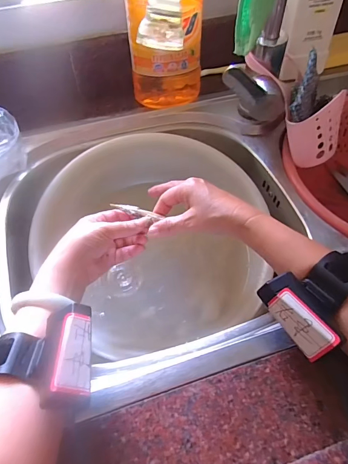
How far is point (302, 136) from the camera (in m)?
0.428
